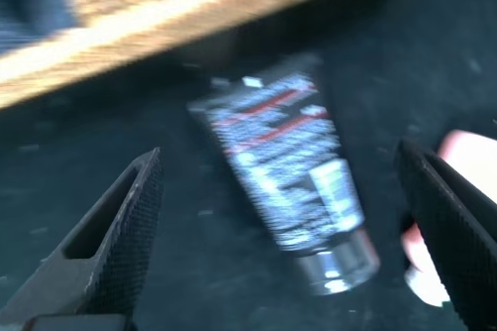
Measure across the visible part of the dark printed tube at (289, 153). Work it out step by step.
Actual size: about 13.0 cm
Edge pixels: (250, 76), (356, 285)
Size in the image = sqrt((356 - 250)^2 + (285 - 76)^2) = 234 px
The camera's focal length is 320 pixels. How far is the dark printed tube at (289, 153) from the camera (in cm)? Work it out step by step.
Depth = focal length * actual size / size in the image = 320 * 13.0 / 234 = 17.8 cm
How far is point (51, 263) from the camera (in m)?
0.07
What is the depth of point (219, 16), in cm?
16.3
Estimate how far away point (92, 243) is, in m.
0.08
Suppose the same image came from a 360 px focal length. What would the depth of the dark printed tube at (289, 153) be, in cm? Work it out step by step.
Depth = focal length * actual size / size in the image = 360 * 13.0 / 234 = 20.0 cm
